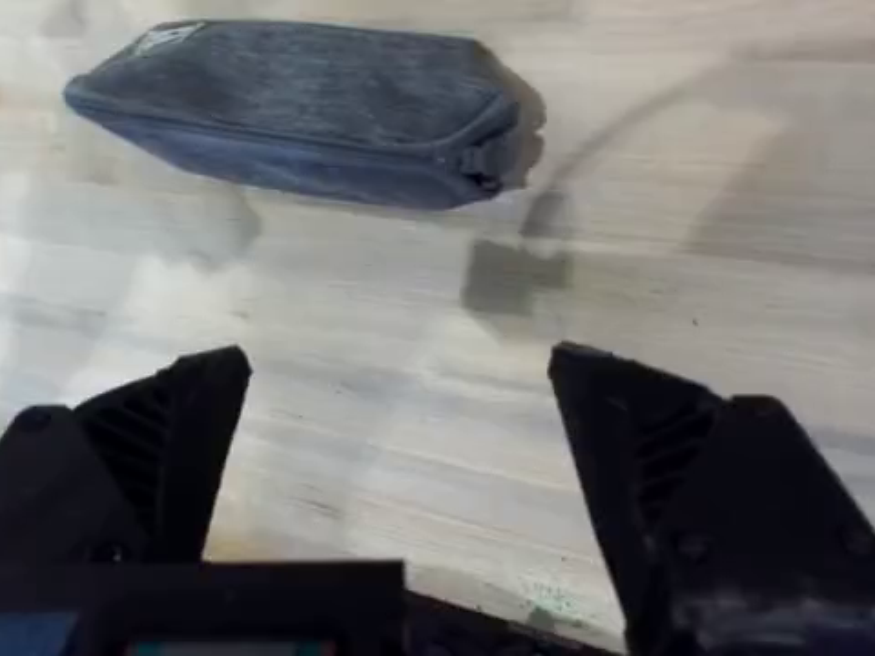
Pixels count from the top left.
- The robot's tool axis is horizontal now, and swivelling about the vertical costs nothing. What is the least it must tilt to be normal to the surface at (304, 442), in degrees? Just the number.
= 90
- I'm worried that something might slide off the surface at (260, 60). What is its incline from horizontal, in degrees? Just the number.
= 34
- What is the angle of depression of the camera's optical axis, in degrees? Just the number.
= 68
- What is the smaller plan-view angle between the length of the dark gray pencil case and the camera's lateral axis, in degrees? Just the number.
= 7
